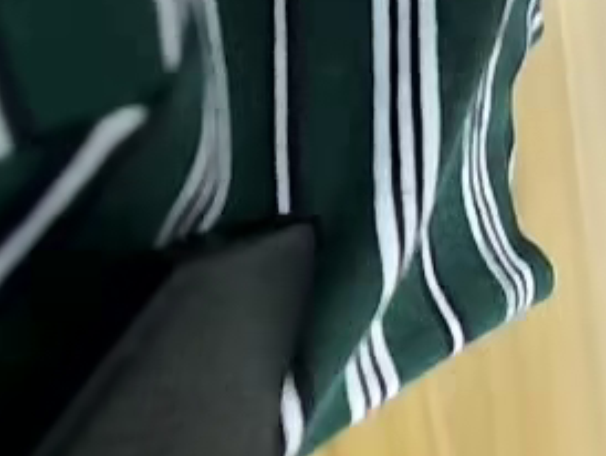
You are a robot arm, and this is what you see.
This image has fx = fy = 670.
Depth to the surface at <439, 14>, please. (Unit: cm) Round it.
11
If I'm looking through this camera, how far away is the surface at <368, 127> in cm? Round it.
11
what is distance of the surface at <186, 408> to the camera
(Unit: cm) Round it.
7
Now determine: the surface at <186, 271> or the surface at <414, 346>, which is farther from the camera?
surface at <414, 346>
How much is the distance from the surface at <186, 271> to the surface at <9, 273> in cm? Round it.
2
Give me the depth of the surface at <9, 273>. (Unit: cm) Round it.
8
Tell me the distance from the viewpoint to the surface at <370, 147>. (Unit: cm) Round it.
11
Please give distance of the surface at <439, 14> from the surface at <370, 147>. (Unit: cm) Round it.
3
